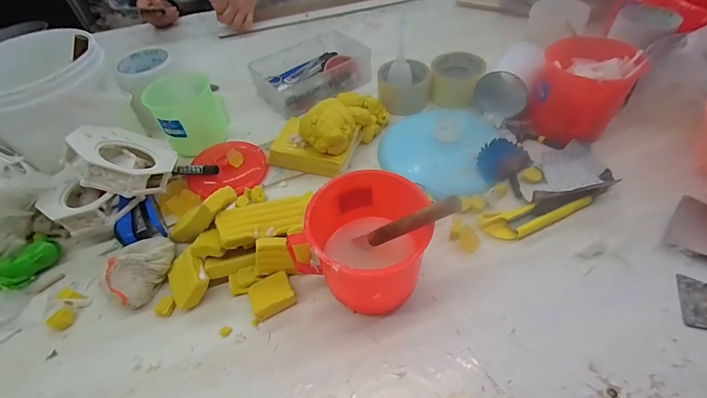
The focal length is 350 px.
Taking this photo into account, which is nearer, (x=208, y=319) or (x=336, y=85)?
(x=208, y=319)

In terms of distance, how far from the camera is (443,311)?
36.8cm

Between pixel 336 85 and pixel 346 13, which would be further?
pixel 346 13

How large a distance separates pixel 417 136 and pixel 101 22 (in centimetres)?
216.6

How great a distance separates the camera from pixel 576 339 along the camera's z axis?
13.49 inches

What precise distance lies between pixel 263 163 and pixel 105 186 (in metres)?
0.198

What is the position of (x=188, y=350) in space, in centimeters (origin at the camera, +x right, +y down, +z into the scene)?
(-17.1, 15.7, 35.9)

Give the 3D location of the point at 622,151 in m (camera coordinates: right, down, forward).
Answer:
(0.373, -0.066, 0.480)

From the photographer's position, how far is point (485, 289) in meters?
0.381

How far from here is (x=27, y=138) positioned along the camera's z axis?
1.408ft

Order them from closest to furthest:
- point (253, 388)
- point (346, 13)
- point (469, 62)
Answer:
point (253, 388)
point (469, 62)
point (346, 13)

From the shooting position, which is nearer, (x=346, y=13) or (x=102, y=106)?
(x=102, y=106)

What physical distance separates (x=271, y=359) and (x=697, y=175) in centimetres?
57.9

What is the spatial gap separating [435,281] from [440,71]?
37.3 cm

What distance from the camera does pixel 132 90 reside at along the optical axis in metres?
0.537

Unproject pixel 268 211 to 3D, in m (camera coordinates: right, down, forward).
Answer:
(-0.099, 0.015, 0.404)

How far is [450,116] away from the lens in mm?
547

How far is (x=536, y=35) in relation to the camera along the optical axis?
1.845 ft

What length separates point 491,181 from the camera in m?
0.471

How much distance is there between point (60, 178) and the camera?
1.501ft

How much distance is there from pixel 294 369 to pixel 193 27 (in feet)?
3.063

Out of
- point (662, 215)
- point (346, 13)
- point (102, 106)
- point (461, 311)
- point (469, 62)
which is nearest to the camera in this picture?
point (461, 311)

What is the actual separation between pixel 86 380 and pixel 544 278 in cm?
49.0
